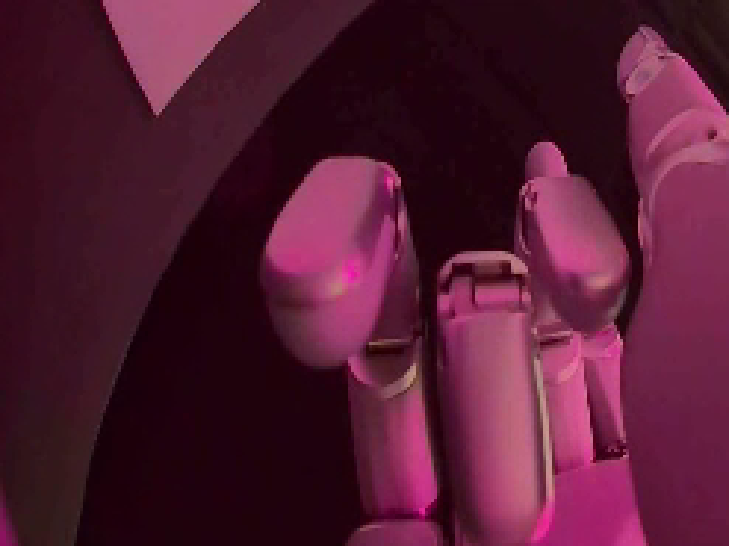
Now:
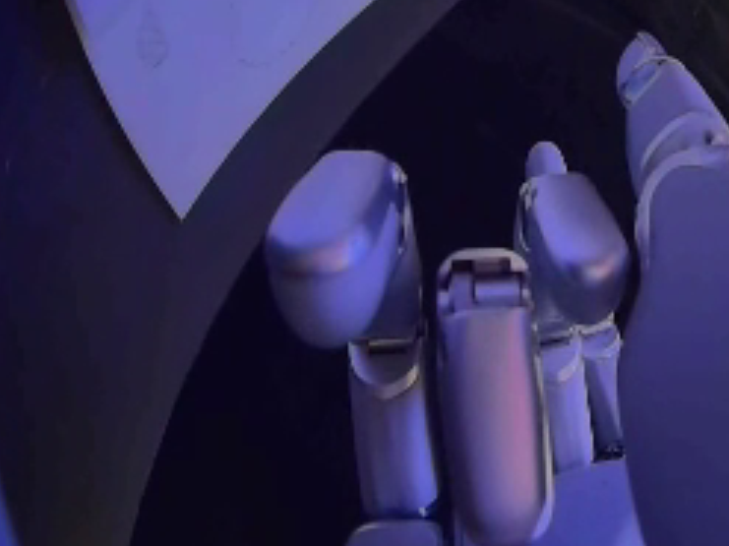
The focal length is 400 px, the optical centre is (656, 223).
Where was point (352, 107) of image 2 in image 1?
[340, 26]
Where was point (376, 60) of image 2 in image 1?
out of view
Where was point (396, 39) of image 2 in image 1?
out of view
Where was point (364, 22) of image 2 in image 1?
out of view
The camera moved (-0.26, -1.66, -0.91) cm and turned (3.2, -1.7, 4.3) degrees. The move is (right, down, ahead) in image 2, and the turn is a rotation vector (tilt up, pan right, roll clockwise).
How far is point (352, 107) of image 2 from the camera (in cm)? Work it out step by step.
Same point in image 1: (340, 26)
Lens distortion: too large to triangulate
Estimated depth: about 27.7 cm
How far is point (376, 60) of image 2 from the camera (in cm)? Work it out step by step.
Same point in image 1: out of view, so can't triangulate
Estimated depth: about 27.6 cm
